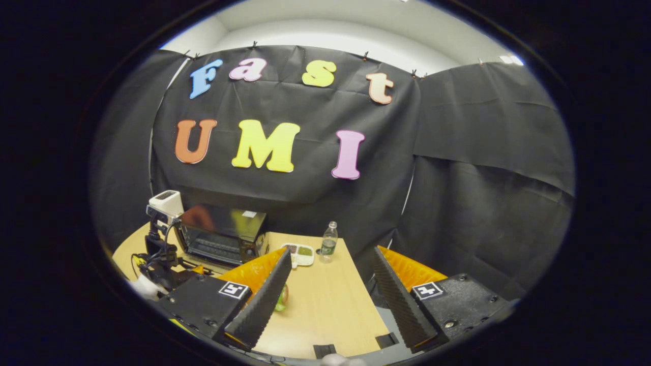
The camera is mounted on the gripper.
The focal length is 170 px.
- which farther the surface at [235, 125] or the smooth wooden table @ [325, 310]: The surface at [235, 125].
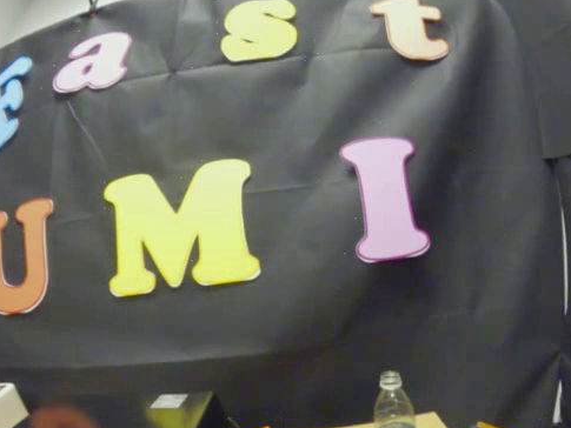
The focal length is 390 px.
- which farther the surface at [370, 327] or the surface at [127, 421]: The surface at [370, 327].
